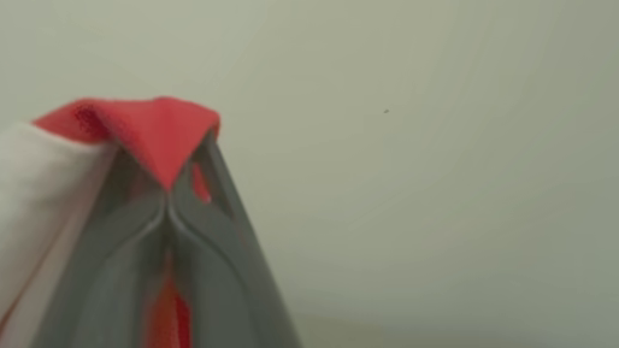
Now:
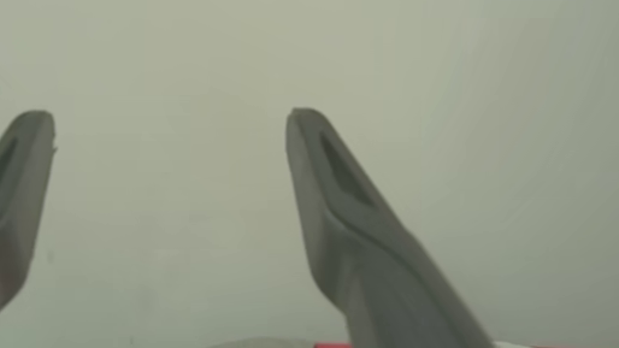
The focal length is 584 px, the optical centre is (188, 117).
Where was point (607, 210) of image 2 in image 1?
[364, 219]
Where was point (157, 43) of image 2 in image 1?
[31, 60]
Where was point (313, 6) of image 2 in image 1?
[152, 46]
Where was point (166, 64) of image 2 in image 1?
[38, 76]
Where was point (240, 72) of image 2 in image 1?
[94, 89]
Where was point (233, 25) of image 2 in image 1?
[91, 53]
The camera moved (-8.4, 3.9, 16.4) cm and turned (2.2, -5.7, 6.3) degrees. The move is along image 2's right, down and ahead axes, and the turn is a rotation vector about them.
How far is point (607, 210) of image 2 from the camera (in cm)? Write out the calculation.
Match in image 1: (364, 219)
Lens distortion: too large to triangulate
Estimated depth: about 52.6 cm
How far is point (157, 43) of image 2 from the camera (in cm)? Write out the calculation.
Match in image 1: (31, 60)
Lens distortion: small
With the camera's turn undone = (31, 60) rotated by (-2.2, 5.7, -6.3) degrees = (88, 98)
Parallax in x = 88 - 157 = -69 px
Pixels from centre = 88 - 188 = -100 px
Depth = (focal length * move right - pixels from centre * move ahead) / parallax = (584 * (-8.4) - (-100) * 16.4) / (-69) = (-4905.6 - (-1640)) / (-69) = -3265.6 / (-69) = 47.3 cm
